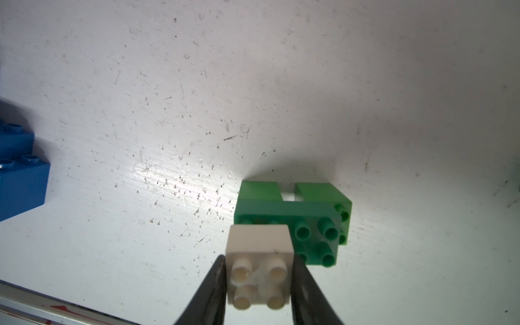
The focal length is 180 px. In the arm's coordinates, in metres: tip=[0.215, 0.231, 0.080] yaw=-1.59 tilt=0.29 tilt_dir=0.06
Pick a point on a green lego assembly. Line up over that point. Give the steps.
Green lego assembly: at (313, 218)
Going straight down, the gripper lands at: (259, 264)
Offset right in the picture: about 0.032 m
Offset up in the picture: about 0.016 m
Picture right, in the arm's axes = (cos(yaw), sin(yaw)) = (cos(-1.59), sin(-1.59)) = (-0.019, -1.000)
Picture up, in the arm's axes = (-sin(yaw), cos(yaw)) = (1.000, -0.019)
Move = offset right * picture right + offset up * picture up = 0.032 * (-0.019, -1.000) + 0.016 * (1.000, -0.019) = (0.015, -0.032) m
Target = tip + move = (0.215, 0.231) + (0.015, -0.032) = (0.230, 0.199) m
Distance to move = sqrt(0.015^2 + (-0.032)^2) = 0.035 m
Lined up already (within 0.02 m)? 0.035 >= 0.02, so no
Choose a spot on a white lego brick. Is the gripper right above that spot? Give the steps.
White lego brick: at (259, 248)
Going straight down, the gripper lands at: (259, 264)
Offset right in the picture: about 0.000 m
Offset up in the picture: about 0.016 m
Picture right, in the arm's axes = (cos(yaw), sin(yaw)) = (cos(-1.59), sin(-1.59)) = (-0.019, -1.000)
Picture up, in the arm's axes = (-sin(yaw), cos(yaw)) = (1.000, -0.019)
Move = offset right * picture right + offset up * picture up = 0.000 * (-0.019, -1.000) + 0.016 * (1.000, -0.019) = (0.016, 0.000) m
Target = tip + move = (0.215, 0.231) + (0.016, 0.000) = (0.231, 0.231) m
Distance to move = sqrt(0.016^2 + 0.000^2) = 0.016 m
Lined up (within 0.02 m)? 0.016 < 0.02, so yes
